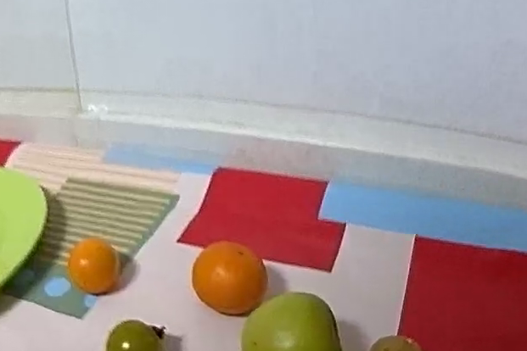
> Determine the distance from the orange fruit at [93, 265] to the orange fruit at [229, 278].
8.3 cm
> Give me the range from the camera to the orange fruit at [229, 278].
27.4 cm
